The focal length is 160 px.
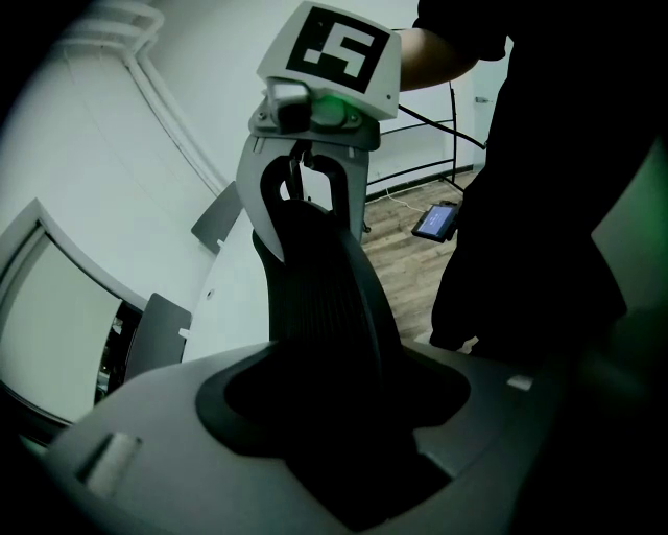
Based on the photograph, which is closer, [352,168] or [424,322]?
[352,168]

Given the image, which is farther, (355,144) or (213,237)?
(213,237)

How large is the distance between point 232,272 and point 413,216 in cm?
169.7

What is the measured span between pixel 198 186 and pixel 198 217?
309 mm

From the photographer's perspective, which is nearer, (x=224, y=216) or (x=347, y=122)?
(x=347, y=122)

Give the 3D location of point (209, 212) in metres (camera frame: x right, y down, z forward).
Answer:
(-0.898, -0.375, 0.935)

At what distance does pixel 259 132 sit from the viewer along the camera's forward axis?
0.10 metres

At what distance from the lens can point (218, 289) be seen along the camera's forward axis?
0.72 meters

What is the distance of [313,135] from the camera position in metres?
0.11

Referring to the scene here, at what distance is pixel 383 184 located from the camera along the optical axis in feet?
5.81

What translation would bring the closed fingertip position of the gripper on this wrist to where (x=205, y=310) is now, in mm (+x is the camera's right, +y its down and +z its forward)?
(-668, 186, 551)

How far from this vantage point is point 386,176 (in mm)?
1685

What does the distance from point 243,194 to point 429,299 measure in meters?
1.25

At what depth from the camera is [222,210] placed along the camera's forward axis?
107.8cm

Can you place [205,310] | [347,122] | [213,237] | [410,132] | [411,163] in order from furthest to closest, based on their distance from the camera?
[411,163]
[410,132]
[213,237]
[205,310]
[347,122]

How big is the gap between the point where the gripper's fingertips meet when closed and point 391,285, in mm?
1201

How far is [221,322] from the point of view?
57.5 cm

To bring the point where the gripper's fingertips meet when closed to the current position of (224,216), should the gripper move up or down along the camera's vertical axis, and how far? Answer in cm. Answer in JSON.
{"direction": "up", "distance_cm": 43.6}

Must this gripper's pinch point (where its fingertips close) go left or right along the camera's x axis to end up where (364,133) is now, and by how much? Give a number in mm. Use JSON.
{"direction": "right", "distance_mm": 19}

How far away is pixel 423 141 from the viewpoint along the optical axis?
4.524ft

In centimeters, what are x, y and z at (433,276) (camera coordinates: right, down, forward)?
(79.0, 9.5, 111.7)

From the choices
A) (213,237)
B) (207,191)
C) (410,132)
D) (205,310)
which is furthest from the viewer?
(410,132)

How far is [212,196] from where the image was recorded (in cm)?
112.1

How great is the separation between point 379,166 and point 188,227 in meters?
1.91

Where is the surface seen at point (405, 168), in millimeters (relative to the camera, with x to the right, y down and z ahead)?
(866, -1152, 1625)

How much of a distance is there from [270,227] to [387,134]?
1.92m

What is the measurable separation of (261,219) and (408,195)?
208.2 centimetres
